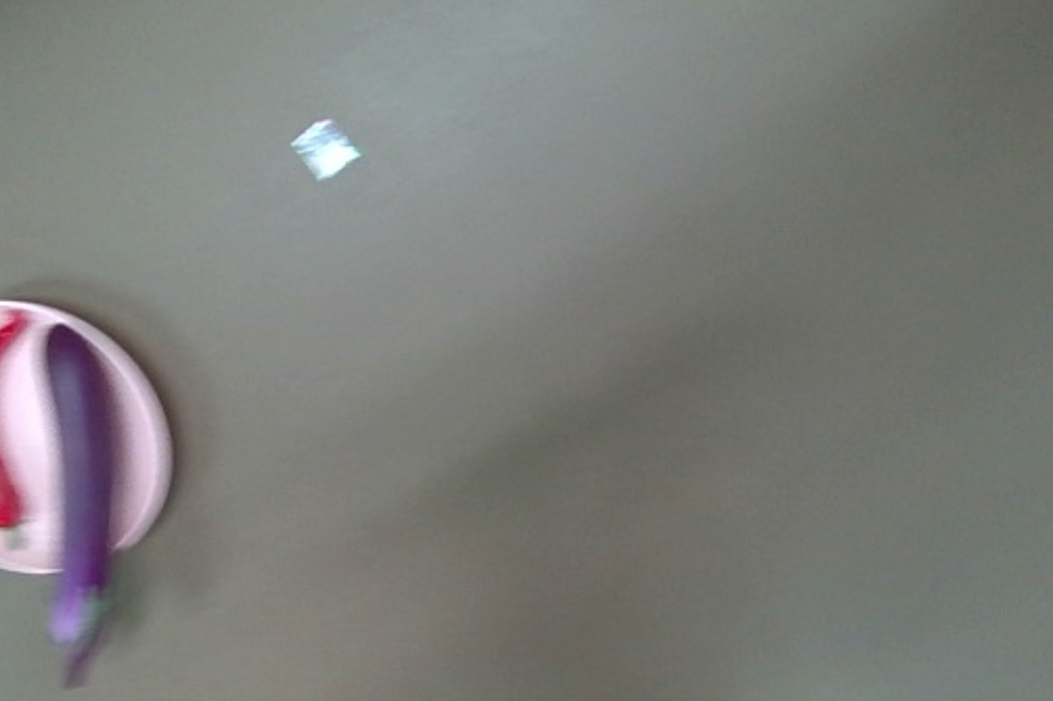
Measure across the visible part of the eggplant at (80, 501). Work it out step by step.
Actual size ≈ 24.6 cm
Edges: (78, 333), (83, 670)
Apparent size = √((83 - 78)² + (670 - 333)²) = 337 px
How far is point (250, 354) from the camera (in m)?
0.555
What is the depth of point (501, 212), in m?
0.518
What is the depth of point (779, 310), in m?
0.526
